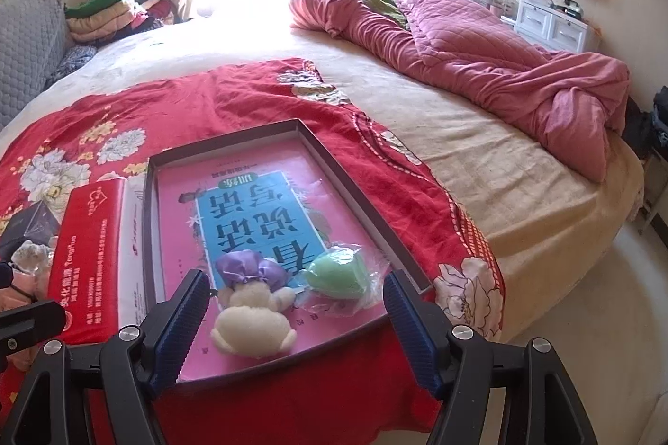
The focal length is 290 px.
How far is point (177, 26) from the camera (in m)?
1.400
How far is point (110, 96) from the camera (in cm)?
60.0
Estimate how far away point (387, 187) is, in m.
0.343
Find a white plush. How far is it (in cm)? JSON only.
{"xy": [250, 326], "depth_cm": 18.9}
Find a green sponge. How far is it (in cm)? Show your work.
Location: (337, 273)
Edges: (316, 291), (364, 260)
Size in the image = √((364 − 316)² + (291 − 260)²) = 57 px
Real size ≈ 4.7 cm
Distance from the camera = focal length × real size / size in the image = 290 × 4.7 / 57 = 23.9 cm
